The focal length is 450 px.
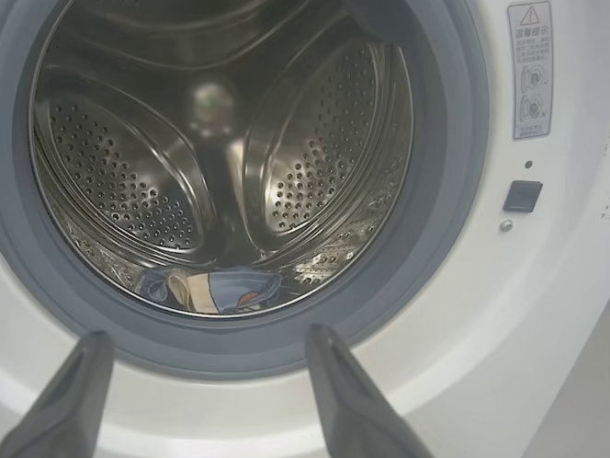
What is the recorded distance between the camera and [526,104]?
1.058ft

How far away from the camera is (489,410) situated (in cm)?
40.5

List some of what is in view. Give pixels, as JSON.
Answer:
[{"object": "steel drum", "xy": [222, 122]}]

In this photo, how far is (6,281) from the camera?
0.921 ft

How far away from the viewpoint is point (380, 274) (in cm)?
36.3

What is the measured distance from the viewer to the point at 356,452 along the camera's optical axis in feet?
0.24

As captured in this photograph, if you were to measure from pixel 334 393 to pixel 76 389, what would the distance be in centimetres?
4.8

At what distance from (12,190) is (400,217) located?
0.27 meters

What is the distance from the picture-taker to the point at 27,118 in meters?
0.26

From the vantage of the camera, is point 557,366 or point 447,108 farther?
point 557,366

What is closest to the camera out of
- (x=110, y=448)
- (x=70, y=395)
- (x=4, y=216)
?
(x=70, y=395)

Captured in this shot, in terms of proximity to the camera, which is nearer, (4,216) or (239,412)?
(4,216)

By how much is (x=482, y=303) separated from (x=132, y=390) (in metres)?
0.29

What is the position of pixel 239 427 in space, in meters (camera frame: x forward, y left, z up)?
(0.374, 0.055, -0.173)

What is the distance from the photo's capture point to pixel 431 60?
0.984 feet

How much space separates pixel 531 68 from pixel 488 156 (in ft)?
0.18

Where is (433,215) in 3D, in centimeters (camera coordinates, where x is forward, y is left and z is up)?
(33.7, -8.7, 0.8)

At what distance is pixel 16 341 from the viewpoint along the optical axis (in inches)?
11.71
